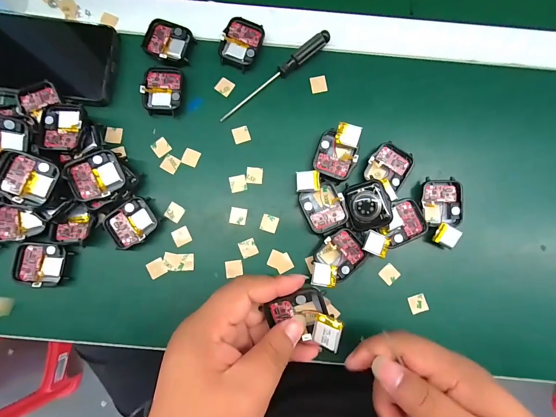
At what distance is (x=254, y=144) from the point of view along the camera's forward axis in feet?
0.905

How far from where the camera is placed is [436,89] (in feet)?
0.976

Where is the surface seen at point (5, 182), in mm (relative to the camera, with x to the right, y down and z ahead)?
(-215, -21, 224)

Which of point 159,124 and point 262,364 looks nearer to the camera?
point 262,364

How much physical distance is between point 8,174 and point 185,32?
19.6 centimetres

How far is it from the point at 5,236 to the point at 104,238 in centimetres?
8.2

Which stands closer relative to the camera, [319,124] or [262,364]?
[262,364]

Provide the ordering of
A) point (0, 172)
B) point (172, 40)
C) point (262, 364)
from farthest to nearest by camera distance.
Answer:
point (172, 40)
point (0, 172)
point (262, 364)

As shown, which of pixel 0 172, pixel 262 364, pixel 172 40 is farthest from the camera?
pixel 172 40

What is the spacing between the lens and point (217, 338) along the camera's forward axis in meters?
0.173

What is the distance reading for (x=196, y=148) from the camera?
275mm

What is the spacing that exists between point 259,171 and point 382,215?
11.9cm

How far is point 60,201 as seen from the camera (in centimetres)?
24.5

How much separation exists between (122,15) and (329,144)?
9.69 inches

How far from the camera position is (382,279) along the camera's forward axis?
264mm

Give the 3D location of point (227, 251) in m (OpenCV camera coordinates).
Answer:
(-0.047, 0.040, 0.265)

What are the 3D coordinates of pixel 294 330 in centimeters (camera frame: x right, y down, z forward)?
(1.2, 8.6, 20.1)

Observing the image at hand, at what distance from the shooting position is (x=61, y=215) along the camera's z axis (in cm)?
25.5

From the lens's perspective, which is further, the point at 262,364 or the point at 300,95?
the point at 300,95

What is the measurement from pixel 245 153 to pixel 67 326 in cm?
22.9

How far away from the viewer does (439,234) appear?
255mm

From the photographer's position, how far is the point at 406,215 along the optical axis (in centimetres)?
25.9

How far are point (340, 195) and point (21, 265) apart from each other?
29.1cm
